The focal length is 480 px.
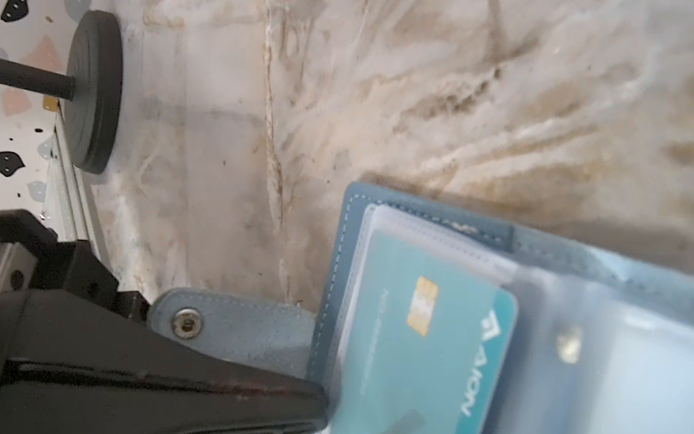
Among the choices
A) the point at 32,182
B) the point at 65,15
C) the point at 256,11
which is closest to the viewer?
the point at 256,11

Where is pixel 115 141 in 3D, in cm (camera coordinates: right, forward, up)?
(-16.9, 35.7, 4.9)

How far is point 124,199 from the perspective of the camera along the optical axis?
1.091 feet

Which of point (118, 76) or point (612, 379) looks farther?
point (118, 76)

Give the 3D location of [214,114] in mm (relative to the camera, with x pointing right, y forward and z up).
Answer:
(-61, 226, 42)

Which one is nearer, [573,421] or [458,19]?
[573,421]

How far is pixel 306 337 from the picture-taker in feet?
0.491

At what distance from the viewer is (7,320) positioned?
0.386 feet

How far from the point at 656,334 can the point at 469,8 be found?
81mm

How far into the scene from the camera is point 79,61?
1.214ft

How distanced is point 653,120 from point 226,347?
0.119 meters

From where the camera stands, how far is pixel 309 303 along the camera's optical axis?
15.7cm

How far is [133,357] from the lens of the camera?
11.8cm

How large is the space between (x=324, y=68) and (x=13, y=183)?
1.848 ft

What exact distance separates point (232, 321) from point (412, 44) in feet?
0.297

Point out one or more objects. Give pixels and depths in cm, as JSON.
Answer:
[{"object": "snap strap", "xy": [190, 326], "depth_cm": 14.0}, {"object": "black round-footed rod", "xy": [98, 90], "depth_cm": 34.4}]

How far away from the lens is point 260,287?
0.599 feet

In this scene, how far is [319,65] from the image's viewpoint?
165 mm
